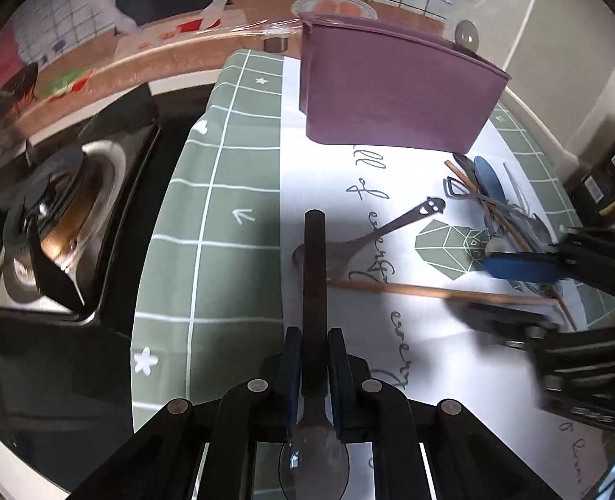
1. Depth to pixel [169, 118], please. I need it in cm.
21.8
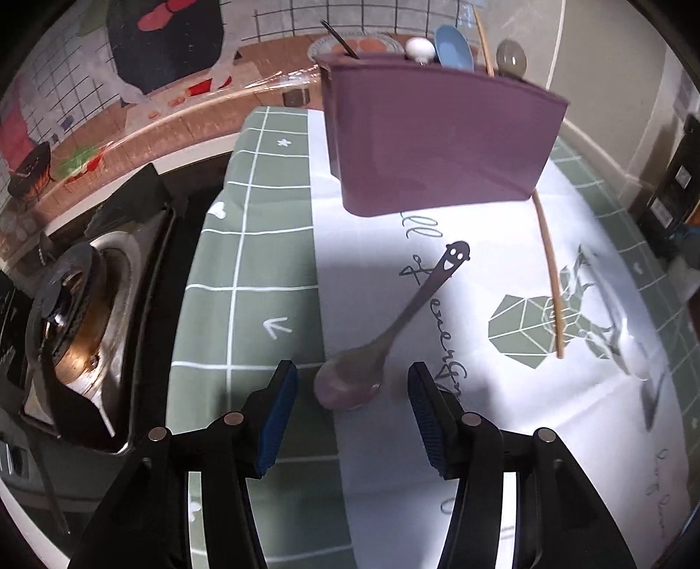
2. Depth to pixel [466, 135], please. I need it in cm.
13.7
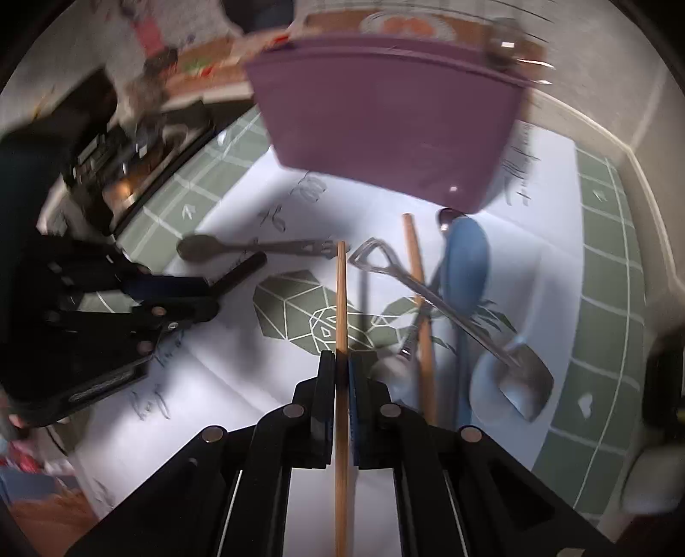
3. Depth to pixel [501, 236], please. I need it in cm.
15.9
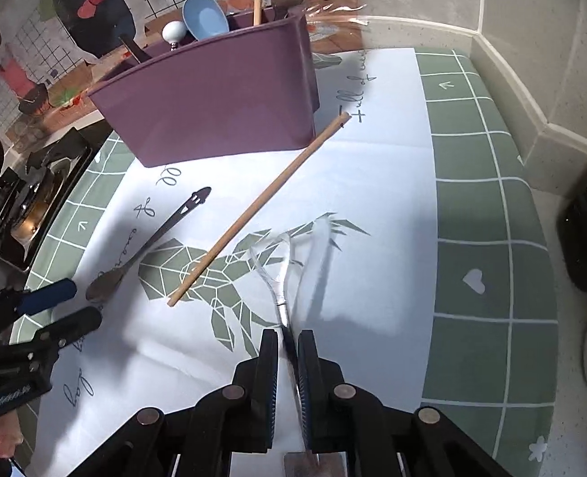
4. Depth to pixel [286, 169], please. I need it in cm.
20.5
